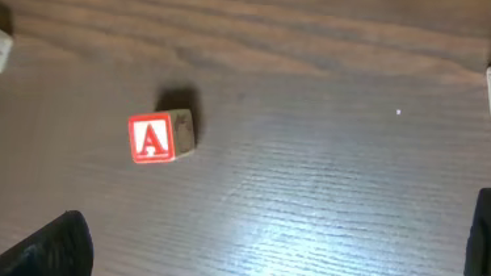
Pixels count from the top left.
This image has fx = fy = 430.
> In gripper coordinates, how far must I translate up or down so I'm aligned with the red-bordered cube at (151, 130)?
0.064 m down
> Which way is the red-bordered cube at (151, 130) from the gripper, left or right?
Left
